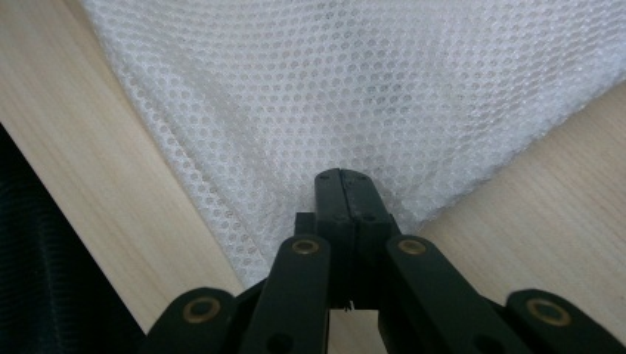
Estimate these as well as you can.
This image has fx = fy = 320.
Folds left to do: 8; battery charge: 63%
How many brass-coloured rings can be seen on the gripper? four
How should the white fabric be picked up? pinch its corner gently
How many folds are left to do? 8 folds
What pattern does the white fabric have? small honeycomb-like holes
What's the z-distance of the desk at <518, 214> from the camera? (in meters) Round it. ~0.11 meters
